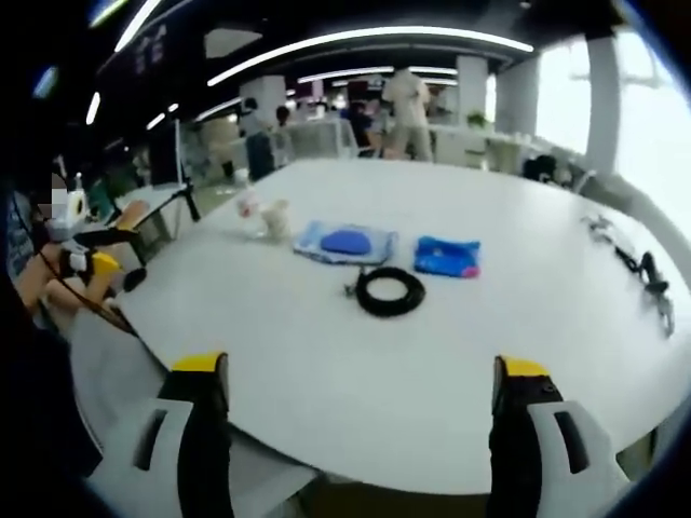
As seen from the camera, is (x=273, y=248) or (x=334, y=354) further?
(x=273, y=248)

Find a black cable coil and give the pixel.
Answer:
(390, 290)

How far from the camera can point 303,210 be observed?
0.652 m

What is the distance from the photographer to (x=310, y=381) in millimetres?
258

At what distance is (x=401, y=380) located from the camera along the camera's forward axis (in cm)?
25.3

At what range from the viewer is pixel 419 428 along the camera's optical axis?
19.8 cm

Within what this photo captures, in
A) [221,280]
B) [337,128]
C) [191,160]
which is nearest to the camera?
[221,280]

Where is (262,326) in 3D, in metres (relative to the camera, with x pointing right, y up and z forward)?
(-0.147, -0.109, 0.331)

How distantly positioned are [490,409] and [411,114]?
9.019 feet

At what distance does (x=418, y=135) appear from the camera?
7.800 ft

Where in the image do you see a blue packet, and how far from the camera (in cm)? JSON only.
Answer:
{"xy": [446, 255], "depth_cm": 41.7}

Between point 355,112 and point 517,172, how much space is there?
2.275m

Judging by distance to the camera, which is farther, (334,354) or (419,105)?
(419,105)

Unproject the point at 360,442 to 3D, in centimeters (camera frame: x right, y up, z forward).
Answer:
(0.5, -20.4, 19.1)

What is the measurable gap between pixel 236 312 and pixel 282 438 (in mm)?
232

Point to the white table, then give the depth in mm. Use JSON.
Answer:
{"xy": [454, 356], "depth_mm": 269}

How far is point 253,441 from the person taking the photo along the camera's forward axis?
0.186 metres

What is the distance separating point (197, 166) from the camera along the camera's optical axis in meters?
4.286

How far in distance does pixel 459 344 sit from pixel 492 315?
85 millimetres

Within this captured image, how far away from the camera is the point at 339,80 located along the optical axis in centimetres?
449.3
